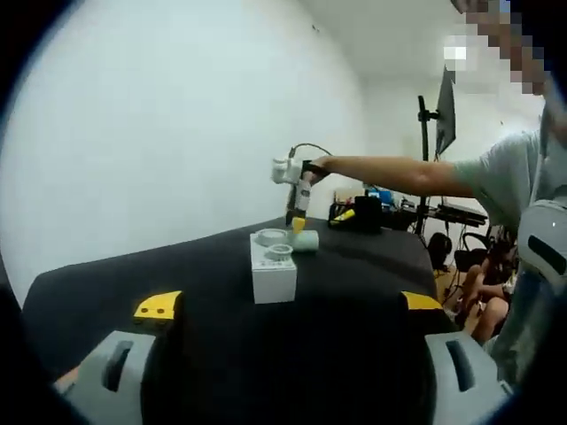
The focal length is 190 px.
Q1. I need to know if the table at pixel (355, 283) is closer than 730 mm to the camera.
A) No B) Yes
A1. B) Yes

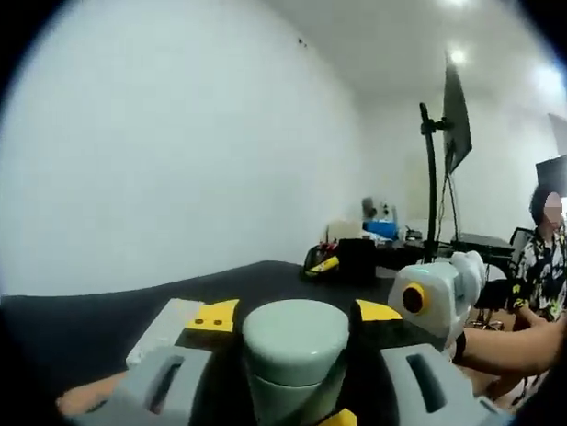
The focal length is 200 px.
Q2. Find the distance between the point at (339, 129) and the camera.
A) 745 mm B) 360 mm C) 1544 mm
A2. C) 1544 mm

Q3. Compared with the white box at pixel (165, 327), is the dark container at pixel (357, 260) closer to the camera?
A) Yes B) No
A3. B) No

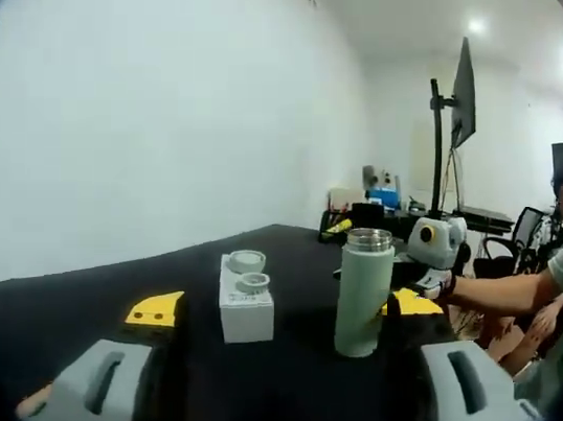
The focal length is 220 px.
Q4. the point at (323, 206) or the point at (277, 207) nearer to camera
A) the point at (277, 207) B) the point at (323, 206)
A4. A) the point at (277, 207)

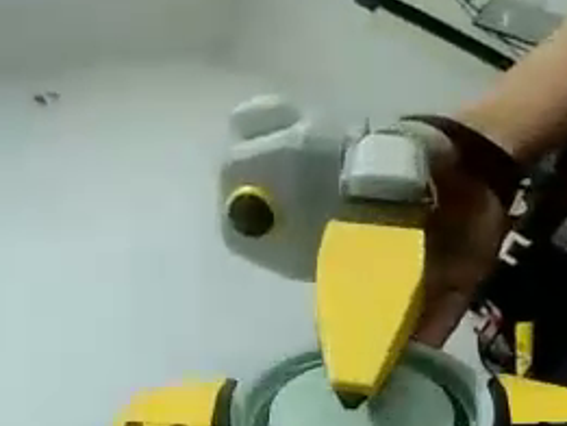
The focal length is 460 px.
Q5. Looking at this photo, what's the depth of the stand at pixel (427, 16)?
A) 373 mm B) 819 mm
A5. B) 819 mm

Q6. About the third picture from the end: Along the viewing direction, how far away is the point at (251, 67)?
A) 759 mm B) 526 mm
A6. A) 759 mm

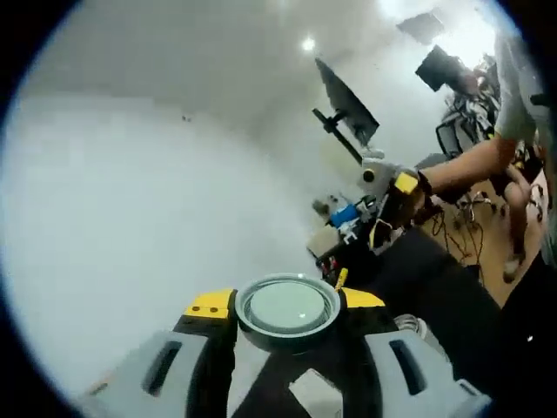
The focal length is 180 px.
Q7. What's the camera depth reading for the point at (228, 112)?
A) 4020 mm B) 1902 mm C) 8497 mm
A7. B) 1902 mm

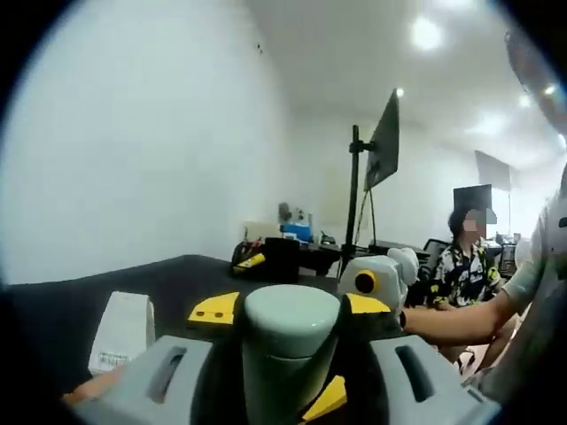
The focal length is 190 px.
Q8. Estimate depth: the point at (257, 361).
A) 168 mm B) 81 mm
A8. B) 81 mm

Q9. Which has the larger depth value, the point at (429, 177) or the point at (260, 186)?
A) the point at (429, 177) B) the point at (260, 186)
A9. A) the point at (429, 177)

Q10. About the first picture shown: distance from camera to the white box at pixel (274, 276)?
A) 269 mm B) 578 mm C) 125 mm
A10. A) 269 mm

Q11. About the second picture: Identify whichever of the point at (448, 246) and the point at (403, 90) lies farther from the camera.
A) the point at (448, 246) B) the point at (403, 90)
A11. B) the point at (403, 90)

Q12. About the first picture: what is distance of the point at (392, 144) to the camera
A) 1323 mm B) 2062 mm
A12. B) 2062 mm

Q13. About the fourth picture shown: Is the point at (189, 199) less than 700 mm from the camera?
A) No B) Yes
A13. A) No

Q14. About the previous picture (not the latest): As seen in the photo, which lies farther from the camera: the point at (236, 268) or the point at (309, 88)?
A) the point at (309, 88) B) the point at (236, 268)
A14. A) the point at (309, 88)

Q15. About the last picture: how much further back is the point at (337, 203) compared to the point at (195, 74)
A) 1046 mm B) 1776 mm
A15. B) 1776 mm

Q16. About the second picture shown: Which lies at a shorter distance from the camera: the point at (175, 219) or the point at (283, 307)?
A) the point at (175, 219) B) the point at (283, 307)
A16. B) the point at (283, 307)

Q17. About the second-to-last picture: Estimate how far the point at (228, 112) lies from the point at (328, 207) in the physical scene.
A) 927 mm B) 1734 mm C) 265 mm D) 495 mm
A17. B) 1734 mm

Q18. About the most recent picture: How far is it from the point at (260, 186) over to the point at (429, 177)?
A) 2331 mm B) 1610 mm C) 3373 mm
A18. A) 2331 mm

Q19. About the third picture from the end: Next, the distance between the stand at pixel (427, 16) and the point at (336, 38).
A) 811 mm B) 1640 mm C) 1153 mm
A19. B) 1640 mm

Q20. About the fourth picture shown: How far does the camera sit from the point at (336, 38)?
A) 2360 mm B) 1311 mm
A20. A) 2360 mm

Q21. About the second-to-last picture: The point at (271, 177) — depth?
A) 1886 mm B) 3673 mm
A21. A) 1886 mm

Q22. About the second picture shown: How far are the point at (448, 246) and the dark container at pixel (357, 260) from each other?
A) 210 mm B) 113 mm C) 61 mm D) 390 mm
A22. D) 390 mm

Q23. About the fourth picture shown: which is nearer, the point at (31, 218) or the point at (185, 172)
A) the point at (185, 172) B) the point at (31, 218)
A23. B) the point at (31, 218)

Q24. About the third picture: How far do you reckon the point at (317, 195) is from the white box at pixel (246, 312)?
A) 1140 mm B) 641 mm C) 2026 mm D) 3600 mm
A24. A) 1140 mm

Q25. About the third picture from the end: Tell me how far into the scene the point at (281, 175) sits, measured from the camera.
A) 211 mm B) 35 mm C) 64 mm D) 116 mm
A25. A) 211 mm

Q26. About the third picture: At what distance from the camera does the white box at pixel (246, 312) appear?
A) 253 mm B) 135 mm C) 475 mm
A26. A) 253 mm

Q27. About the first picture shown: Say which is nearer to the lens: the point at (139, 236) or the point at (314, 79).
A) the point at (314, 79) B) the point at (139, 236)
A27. B) the point at (139, 236)

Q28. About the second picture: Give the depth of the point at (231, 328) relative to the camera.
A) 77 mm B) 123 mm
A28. A) 77 mm

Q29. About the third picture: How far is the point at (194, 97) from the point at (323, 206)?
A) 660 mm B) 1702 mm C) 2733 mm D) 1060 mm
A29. D) 1060 mm

